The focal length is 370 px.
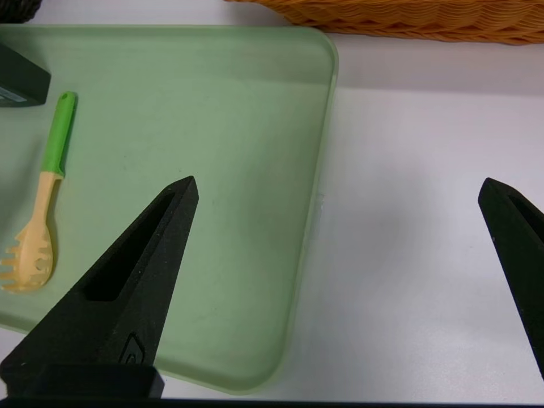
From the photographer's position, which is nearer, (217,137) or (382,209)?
(382,209)

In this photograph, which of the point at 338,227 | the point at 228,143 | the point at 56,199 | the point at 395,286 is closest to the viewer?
the point at 395,286

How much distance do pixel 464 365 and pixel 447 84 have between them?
7.41 inches

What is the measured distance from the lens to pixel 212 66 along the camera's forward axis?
0.31 meters

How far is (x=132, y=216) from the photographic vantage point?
303 mm

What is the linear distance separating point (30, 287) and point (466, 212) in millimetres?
329

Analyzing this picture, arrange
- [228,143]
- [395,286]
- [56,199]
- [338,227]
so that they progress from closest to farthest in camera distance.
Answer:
[395,286]
[338,227]
[228,143]
[56,199]

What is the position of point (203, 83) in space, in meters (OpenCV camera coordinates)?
(-0.056, -0.100, 0.312)

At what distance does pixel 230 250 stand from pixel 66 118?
0.19 meters

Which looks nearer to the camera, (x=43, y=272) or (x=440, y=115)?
(x=440, y=115)

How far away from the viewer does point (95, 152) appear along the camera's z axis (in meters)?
0.33

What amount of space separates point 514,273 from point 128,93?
32.7 cm

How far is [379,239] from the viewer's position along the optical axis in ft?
0.80

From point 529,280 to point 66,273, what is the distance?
323 millimetres

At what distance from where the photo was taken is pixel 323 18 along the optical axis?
267 millimetres

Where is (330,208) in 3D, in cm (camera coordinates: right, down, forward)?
(4.2, 0.3, 25.8)

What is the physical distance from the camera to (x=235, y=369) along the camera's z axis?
251 mm

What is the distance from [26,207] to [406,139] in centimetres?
32.3

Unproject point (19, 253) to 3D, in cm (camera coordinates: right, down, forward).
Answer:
(-20.0, 4.0, 31.0)

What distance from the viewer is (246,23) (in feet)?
1.03

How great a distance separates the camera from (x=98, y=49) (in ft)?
1.17

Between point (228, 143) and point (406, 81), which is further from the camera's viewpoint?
point (228, 143)

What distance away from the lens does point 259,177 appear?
0.28 meters
